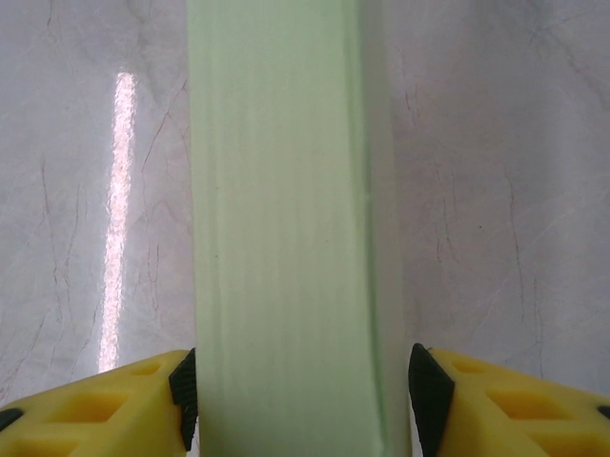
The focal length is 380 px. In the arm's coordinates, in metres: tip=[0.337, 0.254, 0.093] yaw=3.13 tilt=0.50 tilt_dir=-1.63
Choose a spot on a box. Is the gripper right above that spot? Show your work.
Box: at (287, 219)
Going straight down, the gripper lands at: (306, 370)
Offset right in the picture: about -0.004 m
Offset up in the picture: about 0.037 m
Picture right, in the arm's axes = (cos(yaw), sin(yaw)) = (cos(3.13), sin(3.13)) = (-1.000, 0.012)
Picture up, in the arm's axes = (-sin(yaw), cos(yaw)) = (-0.012, -1.000)
Move = offset right * picture right + offset up * picture up = -0.004 * (-1.000, 0.012) + 0.037 * (-0.012, -1.000) = (0.004, -0.037) m
Goal = tip + move = (0.337, 0.254) + (0.004, -0.037) = (0.341, 0.217) m
Length of the move = sqrt(0.004^2 + (-0.037)^2) = 0.037 m
Lined up (within 0.02 m)? 0.037 >= 0.02, so no
